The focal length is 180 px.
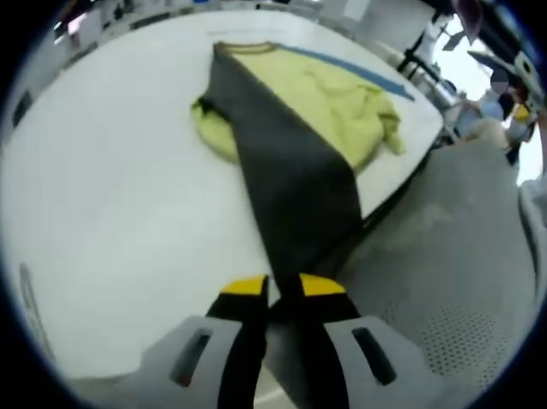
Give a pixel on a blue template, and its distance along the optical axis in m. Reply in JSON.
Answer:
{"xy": [363, 74], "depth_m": 0.338}

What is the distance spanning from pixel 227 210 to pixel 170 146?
90mm

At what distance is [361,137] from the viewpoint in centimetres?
17.6

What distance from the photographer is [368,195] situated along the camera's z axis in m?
0.17

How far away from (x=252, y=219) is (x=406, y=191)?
0.22 metres

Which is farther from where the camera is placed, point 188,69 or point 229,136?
point 188,69

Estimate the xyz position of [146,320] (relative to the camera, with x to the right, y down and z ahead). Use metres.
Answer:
(-0.096, 0.087, 0.091)

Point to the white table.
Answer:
[111,195]

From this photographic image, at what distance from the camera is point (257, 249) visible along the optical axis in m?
0.13

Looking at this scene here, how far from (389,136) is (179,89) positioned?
0.30 m

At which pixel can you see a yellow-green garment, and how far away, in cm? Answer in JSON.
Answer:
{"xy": [325, 96], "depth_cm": 22.4}

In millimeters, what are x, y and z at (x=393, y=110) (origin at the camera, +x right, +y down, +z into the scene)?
(168, -133, 191)

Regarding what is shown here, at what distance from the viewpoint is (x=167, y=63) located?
0.21 meters

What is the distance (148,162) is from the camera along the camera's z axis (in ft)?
0.46

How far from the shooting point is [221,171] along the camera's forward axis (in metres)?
0.15

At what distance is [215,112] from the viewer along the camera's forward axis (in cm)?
16.7

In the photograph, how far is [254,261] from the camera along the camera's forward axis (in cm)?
12.7

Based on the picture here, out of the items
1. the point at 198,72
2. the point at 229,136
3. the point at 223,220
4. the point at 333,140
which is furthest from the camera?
the point at 198,72

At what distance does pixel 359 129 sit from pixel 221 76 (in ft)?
0.61

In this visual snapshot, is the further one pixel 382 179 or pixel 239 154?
pixel 382 179
